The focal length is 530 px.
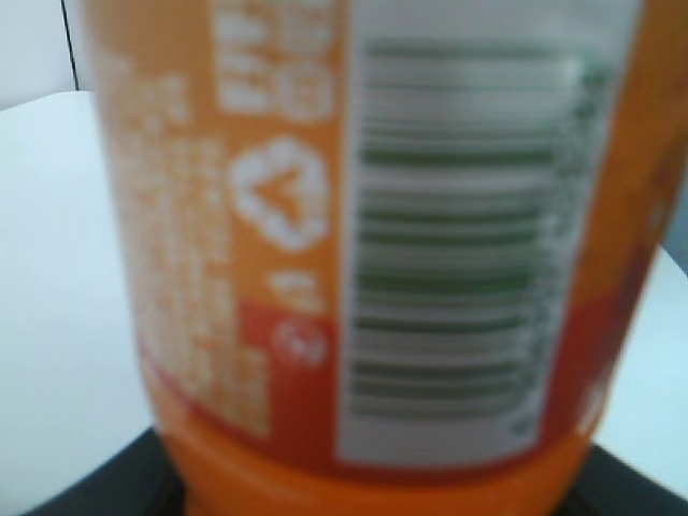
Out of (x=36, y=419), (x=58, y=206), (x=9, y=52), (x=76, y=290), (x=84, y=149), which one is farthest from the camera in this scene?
(x=9, y=52)

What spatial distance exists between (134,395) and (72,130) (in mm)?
362

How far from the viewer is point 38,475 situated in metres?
0.17

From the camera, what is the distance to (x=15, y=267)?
0.28 meters

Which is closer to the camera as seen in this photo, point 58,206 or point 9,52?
point 58,206

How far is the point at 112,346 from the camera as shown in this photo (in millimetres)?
232

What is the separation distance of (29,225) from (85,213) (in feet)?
0.11

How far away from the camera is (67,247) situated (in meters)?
0.30

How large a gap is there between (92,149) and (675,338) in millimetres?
434

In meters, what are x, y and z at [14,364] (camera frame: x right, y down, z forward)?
(-0.135, 0.051, 0.219)

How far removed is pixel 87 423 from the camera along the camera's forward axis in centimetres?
19.5

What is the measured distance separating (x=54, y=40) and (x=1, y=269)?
1.411 ft

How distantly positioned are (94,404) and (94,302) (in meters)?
0.07

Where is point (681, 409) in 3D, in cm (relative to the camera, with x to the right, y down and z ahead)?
(13.9, 7.0, 22.1)

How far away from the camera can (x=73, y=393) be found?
20.7 centimetres

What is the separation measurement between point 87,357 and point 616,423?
0.22m

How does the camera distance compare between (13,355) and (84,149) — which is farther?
(84,149)

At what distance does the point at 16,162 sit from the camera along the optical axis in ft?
1.35

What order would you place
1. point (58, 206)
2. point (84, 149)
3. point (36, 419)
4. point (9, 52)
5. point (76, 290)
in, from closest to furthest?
point (36, 419) < point (76, 290) < point (58, 206) < point (84, 149) < point (9, 52)

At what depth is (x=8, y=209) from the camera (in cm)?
34.2

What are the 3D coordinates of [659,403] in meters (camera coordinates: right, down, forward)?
(0.132, 0.068, 0.223)

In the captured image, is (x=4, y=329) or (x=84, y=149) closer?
(x=4, y=329)

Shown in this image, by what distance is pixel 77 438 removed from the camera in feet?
0.62
